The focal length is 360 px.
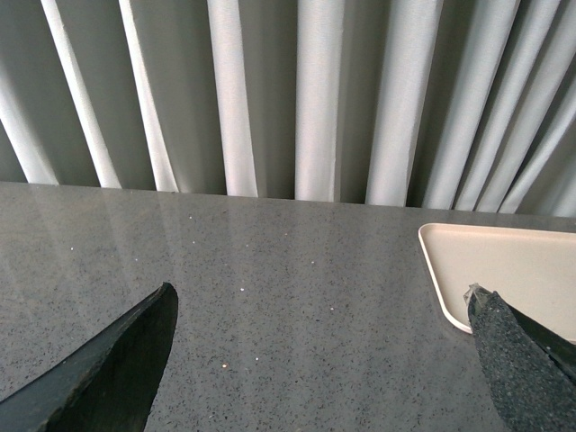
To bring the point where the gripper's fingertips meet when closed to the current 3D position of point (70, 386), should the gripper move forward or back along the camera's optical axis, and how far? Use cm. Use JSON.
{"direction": "back", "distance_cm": 3.9}

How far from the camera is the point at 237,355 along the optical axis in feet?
1.22

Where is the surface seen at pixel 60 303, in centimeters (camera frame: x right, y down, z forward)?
(-27.8, 10.1, 43.7)

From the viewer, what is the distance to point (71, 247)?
539 millimetres

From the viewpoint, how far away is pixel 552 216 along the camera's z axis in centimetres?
62.9

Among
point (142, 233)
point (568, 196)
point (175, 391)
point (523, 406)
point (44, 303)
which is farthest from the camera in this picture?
point (568, 196)

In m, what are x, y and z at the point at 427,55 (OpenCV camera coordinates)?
(0.195, -0.231, 0.496)

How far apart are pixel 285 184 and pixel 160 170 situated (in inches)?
9.19

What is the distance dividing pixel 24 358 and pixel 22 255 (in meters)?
0.21

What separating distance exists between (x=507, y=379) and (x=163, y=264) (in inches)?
18.69

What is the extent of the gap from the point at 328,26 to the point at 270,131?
0.636 ft

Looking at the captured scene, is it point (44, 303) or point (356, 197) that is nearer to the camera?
point (44, 303)

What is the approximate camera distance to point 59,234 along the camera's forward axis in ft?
1.86

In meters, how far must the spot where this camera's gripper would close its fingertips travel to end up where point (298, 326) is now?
0.32

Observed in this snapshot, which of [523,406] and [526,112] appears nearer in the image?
[523,406]

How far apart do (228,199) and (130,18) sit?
0.32m

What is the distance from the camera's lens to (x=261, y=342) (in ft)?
1.27

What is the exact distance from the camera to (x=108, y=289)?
0.46 meters

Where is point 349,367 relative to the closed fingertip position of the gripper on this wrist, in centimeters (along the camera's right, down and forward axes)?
(5.4, 12.6, 25.9)

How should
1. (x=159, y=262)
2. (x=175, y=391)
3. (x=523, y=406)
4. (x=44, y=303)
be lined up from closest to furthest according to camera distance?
(x=523, y=406) → (x=175, y=391) → (x=44, y=303) → (x=159, y=262)

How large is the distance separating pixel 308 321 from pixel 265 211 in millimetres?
267

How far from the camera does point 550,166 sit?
0.59 metres

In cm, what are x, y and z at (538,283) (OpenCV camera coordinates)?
(33.5, 8.3, 47.3)

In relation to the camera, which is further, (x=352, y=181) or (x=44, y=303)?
(x=352, y=181)

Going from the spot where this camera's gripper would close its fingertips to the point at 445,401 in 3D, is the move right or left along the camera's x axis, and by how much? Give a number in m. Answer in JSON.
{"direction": "right", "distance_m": 0.138}

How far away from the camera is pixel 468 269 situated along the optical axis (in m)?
0.50

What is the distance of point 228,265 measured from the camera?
50.0cm
